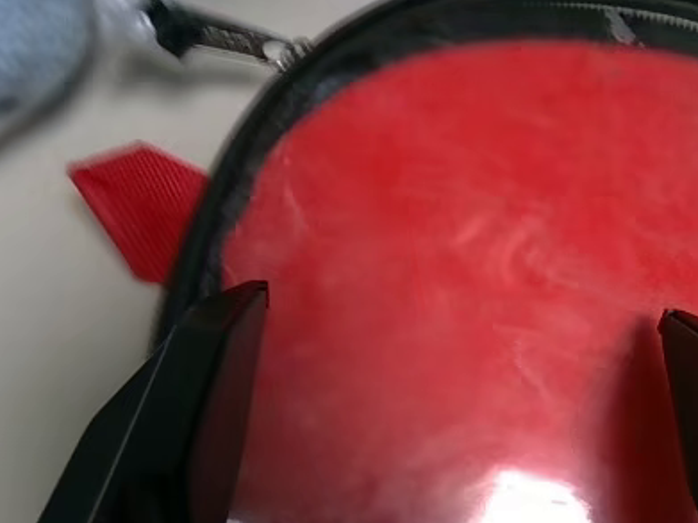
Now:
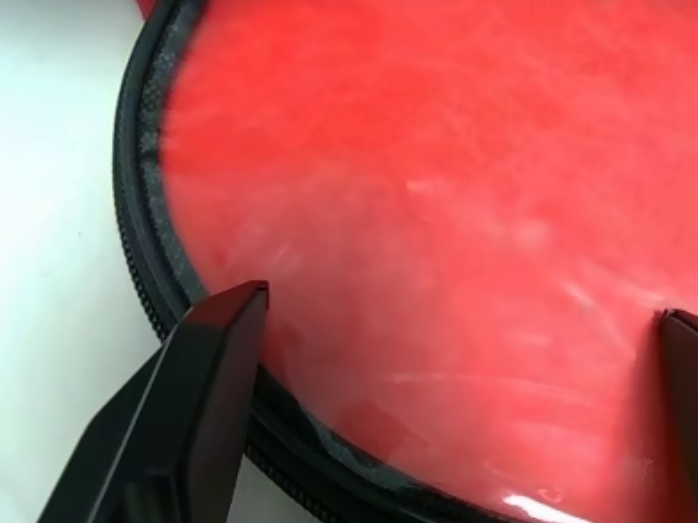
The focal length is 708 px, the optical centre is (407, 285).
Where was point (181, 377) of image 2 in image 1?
on the gripper
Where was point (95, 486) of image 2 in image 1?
on the gripper
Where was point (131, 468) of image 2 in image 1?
on the gripper
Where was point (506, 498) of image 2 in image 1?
out of view
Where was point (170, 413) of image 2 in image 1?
on the gripper
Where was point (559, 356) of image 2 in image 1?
out of view
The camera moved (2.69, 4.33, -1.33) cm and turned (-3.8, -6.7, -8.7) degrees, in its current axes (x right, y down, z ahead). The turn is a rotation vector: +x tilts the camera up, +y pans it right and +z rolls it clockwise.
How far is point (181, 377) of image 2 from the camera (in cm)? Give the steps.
Same point in image 1: it moves with the camera, so can't triangulate
Depth ~ 9.2 cm
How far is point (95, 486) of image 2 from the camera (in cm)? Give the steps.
Same point in image 1: it moves with the camera, so can't triangulate
Depth ~ 7.5 cm
